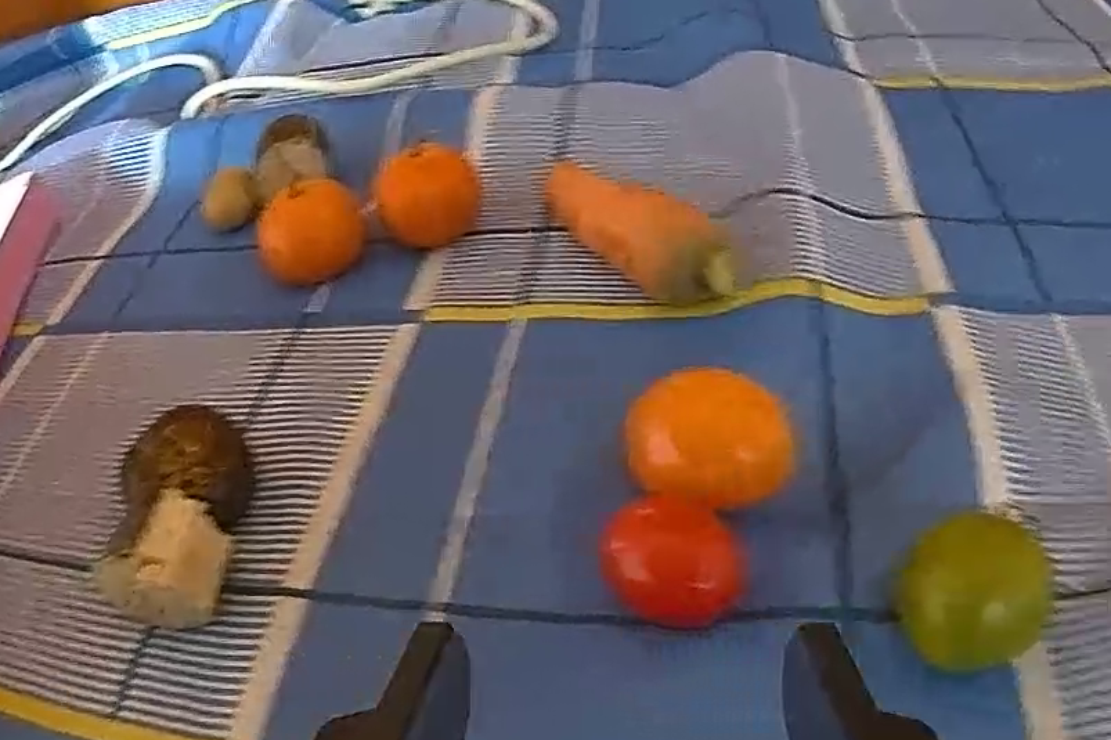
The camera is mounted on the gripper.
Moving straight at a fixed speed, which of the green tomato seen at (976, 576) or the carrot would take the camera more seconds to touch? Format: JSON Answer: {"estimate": "the carrot"}
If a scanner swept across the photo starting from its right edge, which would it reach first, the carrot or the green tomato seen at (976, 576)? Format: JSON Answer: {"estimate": "the green tomato"}
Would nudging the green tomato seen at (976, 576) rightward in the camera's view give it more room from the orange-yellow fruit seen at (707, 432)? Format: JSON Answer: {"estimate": "yes"}
